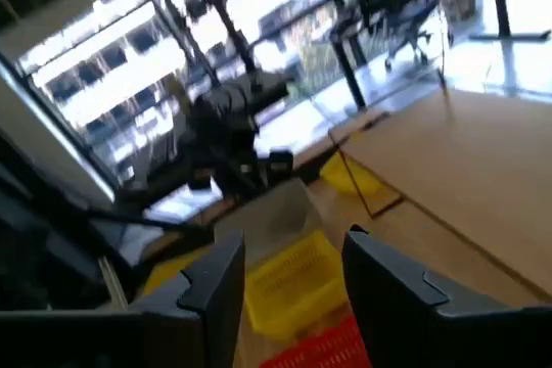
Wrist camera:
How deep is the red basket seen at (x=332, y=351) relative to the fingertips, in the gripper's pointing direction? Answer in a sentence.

Measured along the approach axis, the fingertips are short of the red basket seen at (x=332, y=351) by 0.203 m.

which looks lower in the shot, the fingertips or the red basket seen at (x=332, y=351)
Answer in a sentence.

The red basket seen at (x=332, y=351) is lower in the shot.

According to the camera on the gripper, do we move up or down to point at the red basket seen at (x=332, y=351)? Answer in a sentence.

From the wrist cam's viewpoint, getting the tool on the red basket seen at (x=332, y=351) means going down.

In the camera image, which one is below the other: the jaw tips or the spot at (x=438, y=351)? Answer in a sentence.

The spot at (x=438, y=351) appears below the jaw tips in the camera image.

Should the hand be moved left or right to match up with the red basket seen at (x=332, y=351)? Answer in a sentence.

With respect to the fingers, the red basket seen at (x=332, y=351) is located on the right.

